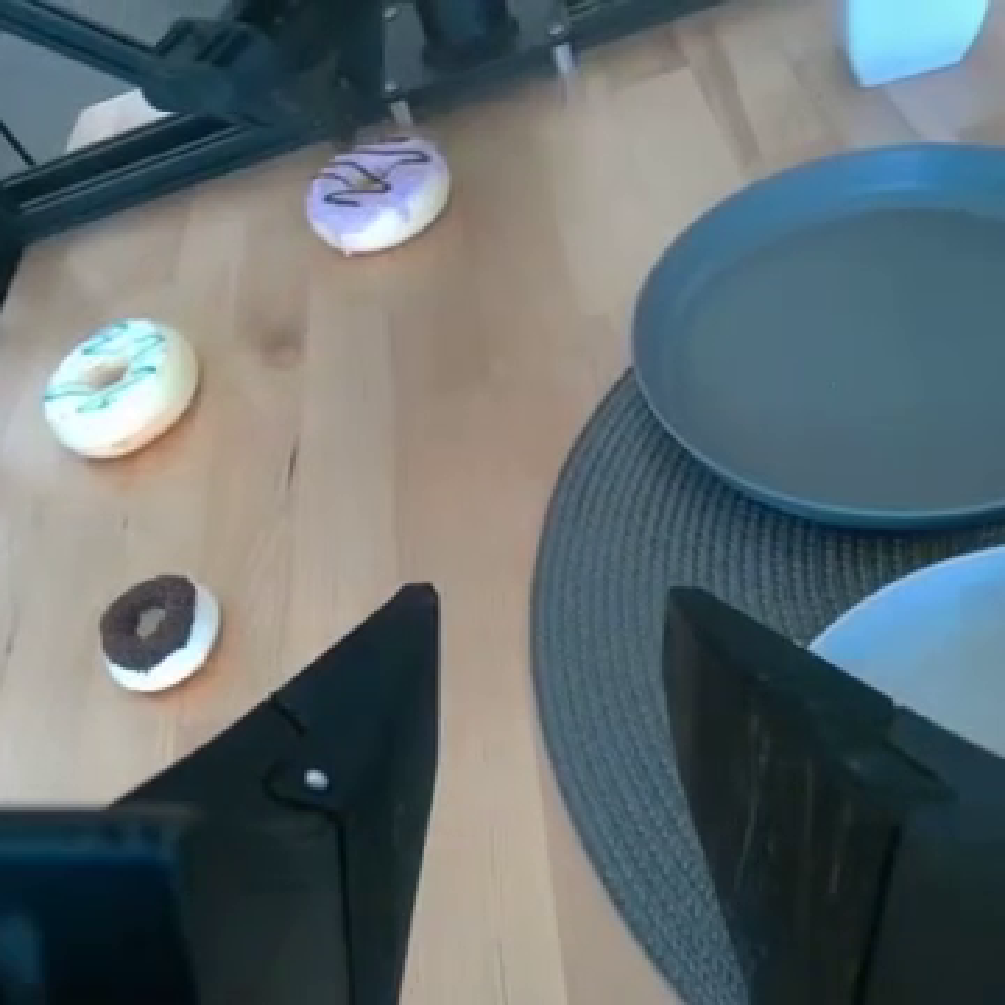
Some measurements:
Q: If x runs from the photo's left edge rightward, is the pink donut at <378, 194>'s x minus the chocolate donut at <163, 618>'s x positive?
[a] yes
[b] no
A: a
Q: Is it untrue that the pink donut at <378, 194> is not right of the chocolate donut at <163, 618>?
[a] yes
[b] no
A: a
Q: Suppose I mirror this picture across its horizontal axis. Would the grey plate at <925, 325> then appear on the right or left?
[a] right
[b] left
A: a
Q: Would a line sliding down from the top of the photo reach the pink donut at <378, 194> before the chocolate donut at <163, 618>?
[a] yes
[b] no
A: a
